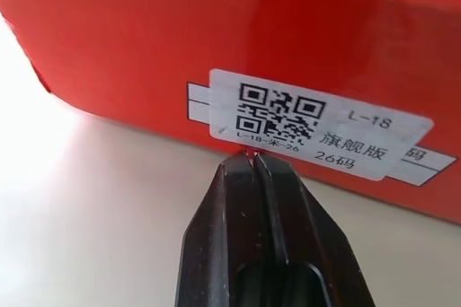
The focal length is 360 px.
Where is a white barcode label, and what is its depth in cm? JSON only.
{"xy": [321, 123], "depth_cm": 8.2}
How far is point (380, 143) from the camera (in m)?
0.081
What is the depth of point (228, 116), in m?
0.092
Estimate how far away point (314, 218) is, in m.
0.068
